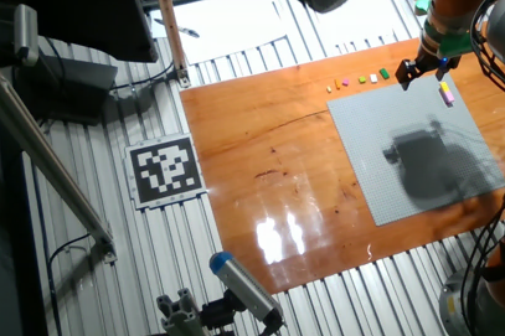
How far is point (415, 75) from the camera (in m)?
1.26
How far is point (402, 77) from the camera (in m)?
1.26
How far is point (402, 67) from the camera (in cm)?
125.0
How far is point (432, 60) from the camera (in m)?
1.20
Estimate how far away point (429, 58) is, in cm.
120.1
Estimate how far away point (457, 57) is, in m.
1.26
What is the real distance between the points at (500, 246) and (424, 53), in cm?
44.8
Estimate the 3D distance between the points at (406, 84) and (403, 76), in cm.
5.3
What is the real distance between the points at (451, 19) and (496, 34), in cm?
19.4
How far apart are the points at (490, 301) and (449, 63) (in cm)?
56.6
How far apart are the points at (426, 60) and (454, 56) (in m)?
0.10
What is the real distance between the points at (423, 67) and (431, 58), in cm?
5.5
